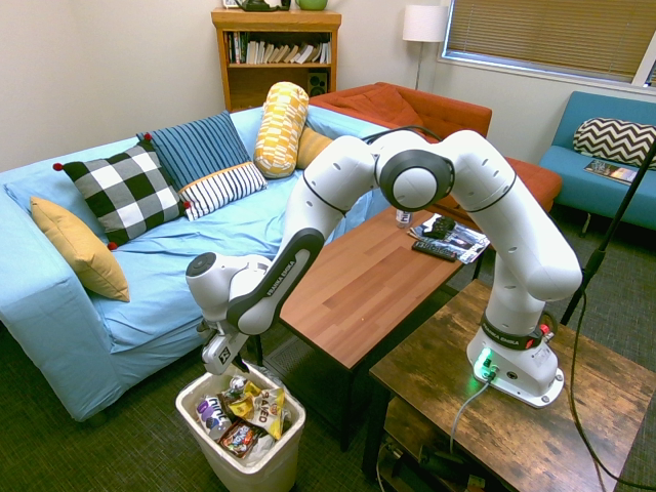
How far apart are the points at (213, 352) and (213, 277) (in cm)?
17.6
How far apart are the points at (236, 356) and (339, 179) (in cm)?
50.2
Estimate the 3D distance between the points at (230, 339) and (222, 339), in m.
0.029
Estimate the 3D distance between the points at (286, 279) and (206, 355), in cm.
27.7
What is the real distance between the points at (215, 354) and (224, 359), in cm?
3.9
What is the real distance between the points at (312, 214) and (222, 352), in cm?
39.2
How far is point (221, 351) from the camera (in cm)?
89.4
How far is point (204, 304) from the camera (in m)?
0.833
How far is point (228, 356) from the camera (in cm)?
91.2
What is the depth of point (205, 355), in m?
0.864
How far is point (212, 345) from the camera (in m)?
0.876
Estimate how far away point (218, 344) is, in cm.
87.9
